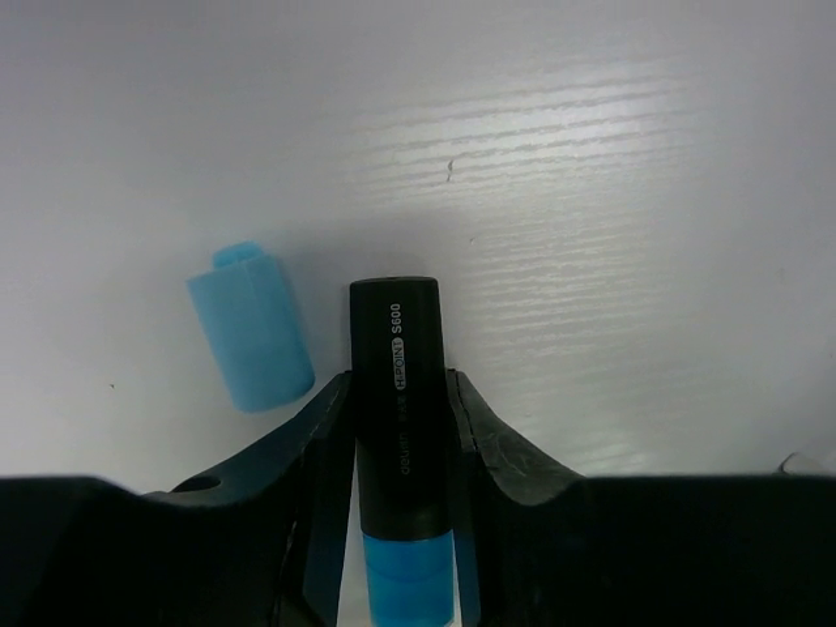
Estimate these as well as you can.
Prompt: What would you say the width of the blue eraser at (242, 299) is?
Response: 2.3 centimeters, roughly.

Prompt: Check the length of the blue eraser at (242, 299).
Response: It's about 4.4 centimeters long.

